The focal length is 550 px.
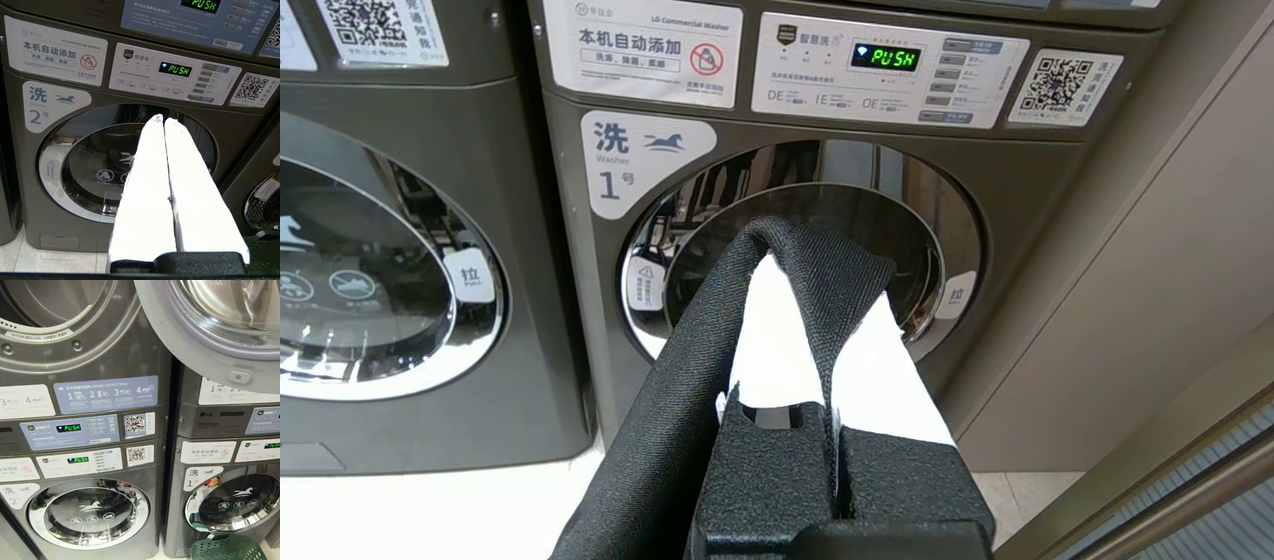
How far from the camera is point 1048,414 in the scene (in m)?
1.137

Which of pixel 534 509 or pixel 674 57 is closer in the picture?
pixel 674 57

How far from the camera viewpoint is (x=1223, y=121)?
65.9 cm

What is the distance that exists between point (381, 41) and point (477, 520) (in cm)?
91.6

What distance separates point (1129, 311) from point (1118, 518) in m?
0.415

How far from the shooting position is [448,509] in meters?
1.076

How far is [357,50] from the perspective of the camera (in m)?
0.527

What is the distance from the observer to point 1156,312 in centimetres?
92.1

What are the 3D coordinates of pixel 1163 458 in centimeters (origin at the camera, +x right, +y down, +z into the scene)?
(39.6, 18.2, 57.1)

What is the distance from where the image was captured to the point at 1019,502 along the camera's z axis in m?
1.279

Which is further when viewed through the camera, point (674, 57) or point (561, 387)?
point (561, 387)

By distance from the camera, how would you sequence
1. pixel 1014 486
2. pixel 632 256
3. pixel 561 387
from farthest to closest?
pixel 1014 486 > pixel 561 387 > pixel 632 256

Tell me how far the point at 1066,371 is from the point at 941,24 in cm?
73.5

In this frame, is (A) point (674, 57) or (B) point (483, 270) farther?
(B) point (483, 270)

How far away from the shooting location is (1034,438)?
120.7cm

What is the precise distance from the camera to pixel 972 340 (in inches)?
38.72

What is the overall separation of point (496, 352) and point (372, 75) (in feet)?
1.543

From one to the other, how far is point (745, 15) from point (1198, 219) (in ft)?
2.231

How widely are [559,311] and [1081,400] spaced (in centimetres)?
99.4

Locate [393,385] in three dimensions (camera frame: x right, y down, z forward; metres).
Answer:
(-0.624, 0.172, 0.881)

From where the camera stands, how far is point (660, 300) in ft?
2.600

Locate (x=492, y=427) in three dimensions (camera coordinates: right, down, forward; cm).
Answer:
(-53.7, 27.7, 102.7)

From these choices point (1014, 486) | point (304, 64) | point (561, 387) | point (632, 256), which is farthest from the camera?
point (1014, 486)
